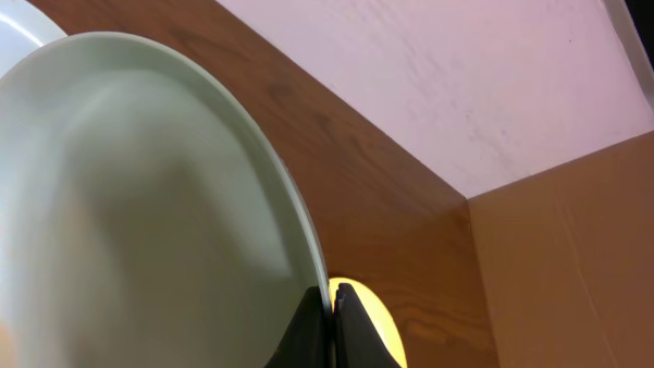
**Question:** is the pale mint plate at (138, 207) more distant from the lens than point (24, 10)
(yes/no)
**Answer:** no

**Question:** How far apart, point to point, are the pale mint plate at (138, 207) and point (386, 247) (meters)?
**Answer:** 0.437

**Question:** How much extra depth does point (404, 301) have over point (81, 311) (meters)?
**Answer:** 0.365

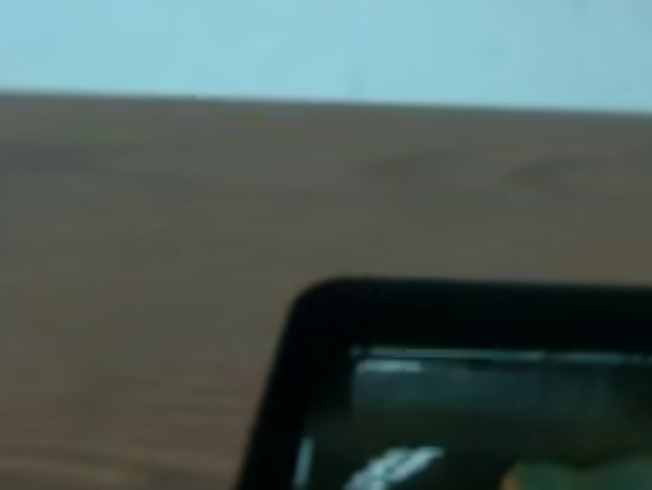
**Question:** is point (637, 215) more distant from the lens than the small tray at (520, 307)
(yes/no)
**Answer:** yes

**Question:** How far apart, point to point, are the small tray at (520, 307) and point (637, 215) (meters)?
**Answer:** 0.157

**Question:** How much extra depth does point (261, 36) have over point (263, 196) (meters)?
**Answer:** 0.090

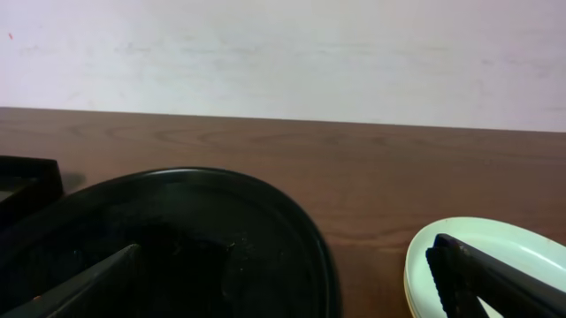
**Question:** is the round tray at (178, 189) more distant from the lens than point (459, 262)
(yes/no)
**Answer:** yes

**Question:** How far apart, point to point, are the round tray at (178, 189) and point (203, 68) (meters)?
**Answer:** 0.295

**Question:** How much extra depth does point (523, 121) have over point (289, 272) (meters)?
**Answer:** 0.258

